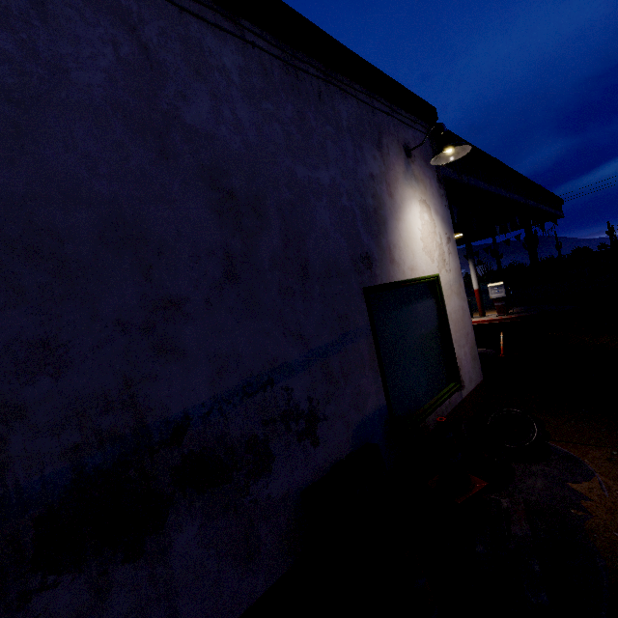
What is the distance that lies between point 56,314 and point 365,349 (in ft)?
7.56

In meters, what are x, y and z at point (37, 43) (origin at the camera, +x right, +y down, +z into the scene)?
(-1.33, -1.29, 1.51)

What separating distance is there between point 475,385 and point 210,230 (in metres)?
4.38

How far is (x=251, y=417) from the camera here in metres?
2.03

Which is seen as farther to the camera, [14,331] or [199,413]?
[199,413]

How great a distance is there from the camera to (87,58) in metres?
1.65

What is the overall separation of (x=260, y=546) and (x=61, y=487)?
121 centimetres

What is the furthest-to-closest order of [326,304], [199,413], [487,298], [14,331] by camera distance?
[487,298]
[326,304]
[199,413]
[14,331]

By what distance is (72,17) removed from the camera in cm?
163

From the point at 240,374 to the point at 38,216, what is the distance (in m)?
1.31

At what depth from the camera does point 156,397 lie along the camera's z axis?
1660 mm

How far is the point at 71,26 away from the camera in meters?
1.62

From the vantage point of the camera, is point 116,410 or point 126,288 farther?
point 126,288

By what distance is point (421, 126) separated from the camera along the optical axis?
4504 millimetres

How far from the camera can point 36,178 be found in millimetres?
1437

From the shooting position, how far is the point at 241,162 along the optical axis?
7.36 feet

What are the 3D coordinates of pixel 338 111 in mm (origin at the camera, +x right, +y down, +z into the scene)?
(300, -2012, 3148)

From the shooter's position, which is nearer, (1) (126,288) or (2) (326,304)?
(1) (126,288)

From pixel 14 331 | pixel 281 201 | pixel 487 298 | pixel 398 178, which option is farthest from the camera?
pixel 487 298

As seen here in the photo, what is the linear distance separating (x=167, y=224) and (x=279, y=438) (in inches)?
61.9

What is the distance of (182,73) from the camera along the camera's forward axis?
2014mm

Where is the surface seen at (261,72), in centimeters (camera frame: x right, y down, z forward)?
(-39, -190, 249)

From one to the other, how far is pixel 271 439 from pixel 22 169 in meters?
1.98
